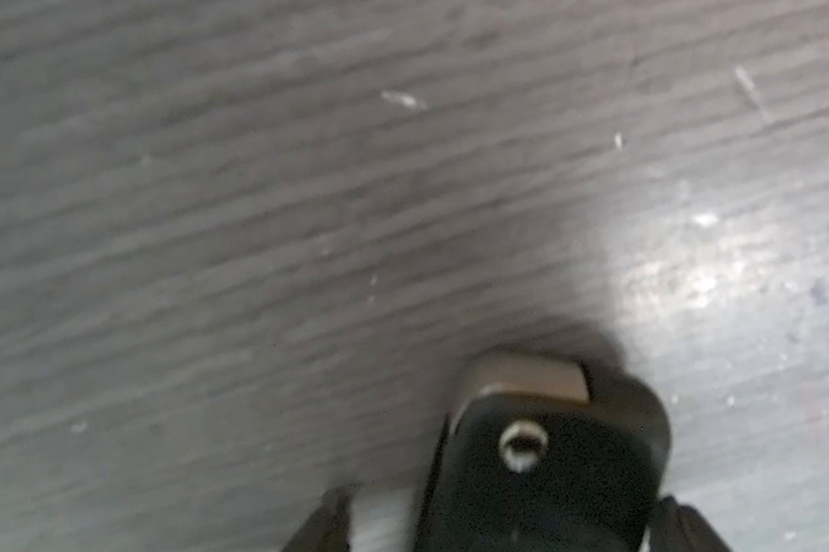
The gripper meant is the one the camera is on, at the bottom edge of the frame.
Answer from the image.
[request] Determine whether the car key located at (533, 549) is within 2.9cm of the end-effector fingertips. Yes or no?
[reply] yes
